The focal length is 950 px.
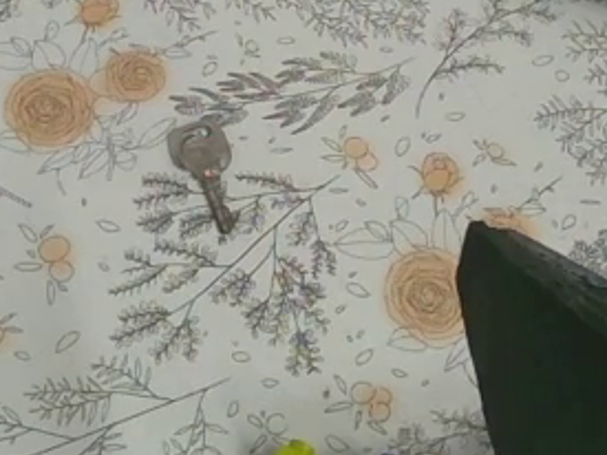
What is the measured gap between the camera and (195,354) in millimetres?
383

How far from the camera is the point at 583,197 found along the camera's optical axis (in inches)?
17.20

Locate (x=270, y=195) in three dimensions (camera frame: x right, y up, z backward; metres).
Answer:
(-0.015, 0.015, -0.412)

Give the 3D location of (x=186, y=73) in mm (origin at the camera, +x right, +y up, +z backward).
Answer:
(-54, 70, -426)

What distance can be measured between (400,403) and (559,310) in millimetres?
286

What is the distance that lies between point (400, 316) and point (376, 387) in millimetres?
31

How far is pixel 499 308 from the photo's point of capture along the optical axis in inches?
5.23

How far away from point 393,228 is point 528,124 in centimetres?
8.6

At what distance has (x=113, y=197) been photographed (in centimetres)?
39.9

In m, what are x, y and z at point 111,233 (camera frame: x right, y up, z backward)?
(-0.081, -0.002, -0.394)

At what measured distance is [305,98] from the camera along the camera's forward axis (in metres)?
0.432

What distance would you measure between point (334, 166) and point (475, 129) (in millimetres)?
70

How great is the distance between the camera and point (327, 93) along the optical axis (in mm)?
434

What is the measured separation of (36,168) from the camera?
398 millimetres

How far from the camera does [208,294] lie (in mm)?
392

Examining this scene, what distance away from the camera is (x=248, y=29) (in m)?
0.439

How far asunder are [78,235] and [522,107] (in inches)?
8.31
